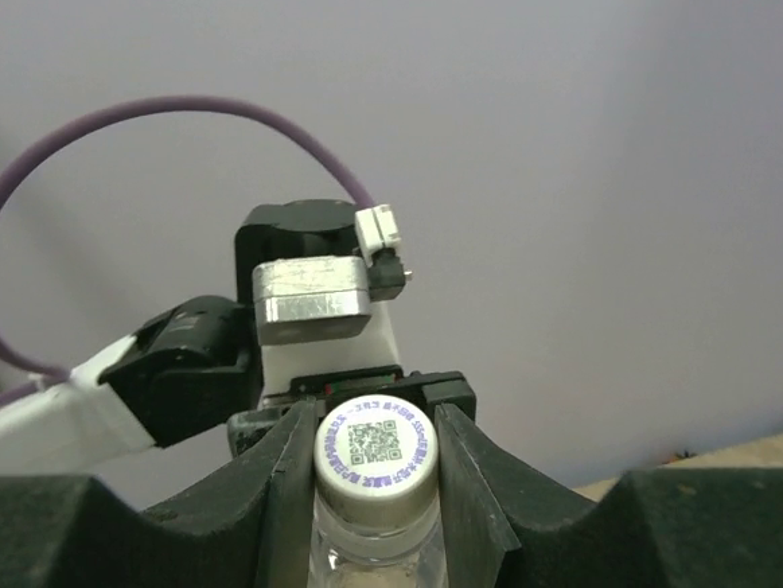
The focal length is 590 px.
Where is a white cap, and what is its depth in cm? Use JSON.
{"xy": [374, 454], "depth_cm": 11.4}
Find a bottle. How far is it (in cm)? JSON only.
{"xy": [378, 533], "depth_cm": 11.2}
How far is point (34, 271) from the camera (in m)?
0.63
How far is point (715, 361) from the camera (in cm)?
76.5
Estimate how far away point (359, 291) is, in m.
0.22
